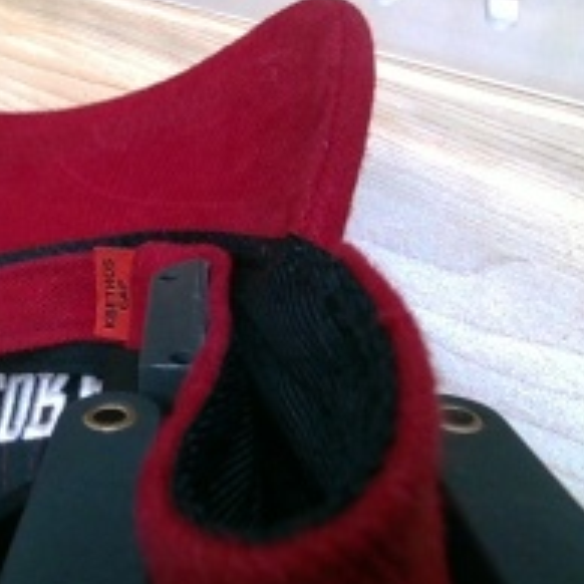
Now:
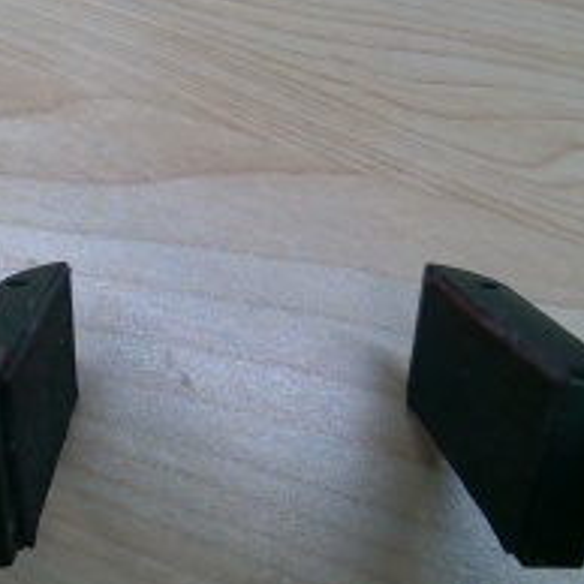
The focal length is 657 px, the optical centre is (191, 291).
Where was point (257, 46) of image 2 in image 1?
out of view
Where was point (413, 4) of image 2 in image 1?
out of view
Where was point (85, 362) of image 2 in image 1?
out of view
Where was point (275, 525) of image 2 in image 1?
out of view
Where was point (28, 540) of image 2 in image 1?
on the gripper
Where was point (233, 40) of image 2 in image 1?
out of view
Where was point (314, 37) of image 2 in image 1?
out of view
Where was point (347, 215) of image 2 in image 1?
out of view
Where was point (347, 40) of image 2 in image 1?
out of view
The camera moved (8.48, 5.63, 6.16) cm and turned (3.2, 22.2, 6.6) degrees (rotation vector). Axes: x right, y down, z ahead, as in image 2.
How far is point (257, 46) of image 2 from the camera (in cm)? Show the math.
Same point in image 1: out of view, so can't triangulate
Depth ≈ 15.1 cm
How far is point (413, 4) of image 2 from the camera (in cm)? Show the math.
Same point in image 1: out of view, so can't triangulate
Depth ≈ 15.9 cm
